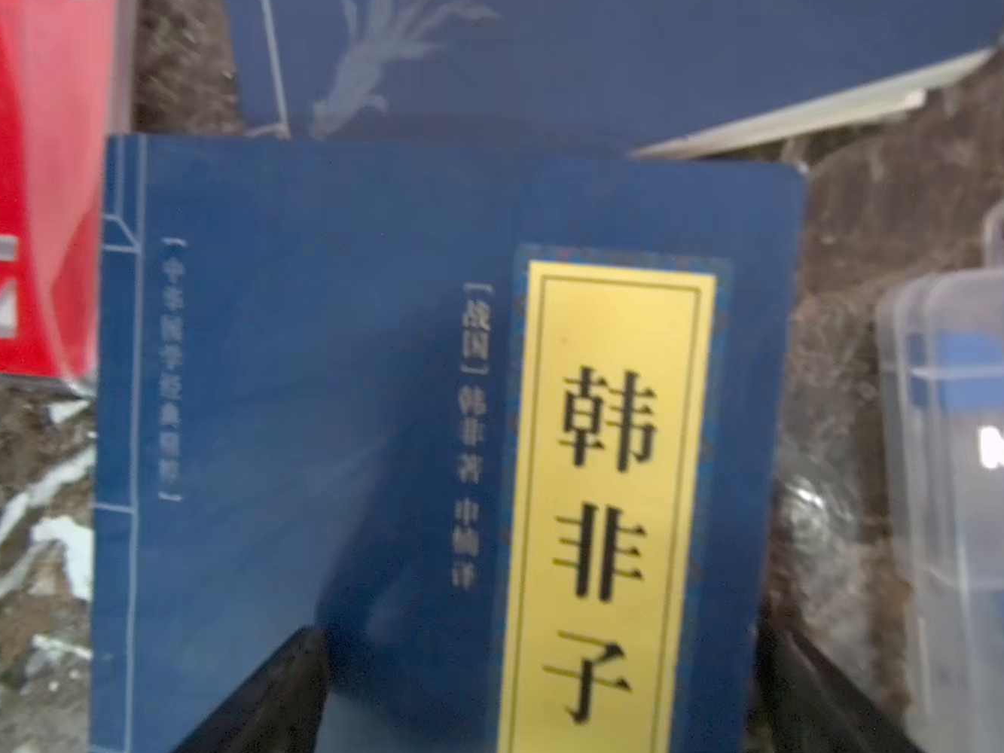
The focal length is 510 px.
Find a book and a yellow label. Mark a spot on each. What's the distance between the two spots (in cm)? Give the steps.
Book: pixel (425, 461), depth ~ 8.7 cm
Yellow label: pixel (616, 327), depth ~ 8.0 cm
Difference across the image ~ 3.8 cm
Depth difference = 8.7 - 8.0 = 0.7 cm
Distance = sqrt(difference across the image**2 + depth difference**2) = sqrt(3.8**2 + 0.7**2) = 3.9 cm
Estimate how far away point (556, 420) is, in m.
0.082
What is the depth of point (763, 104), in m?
0.084
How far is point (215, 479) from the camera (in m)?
0.095
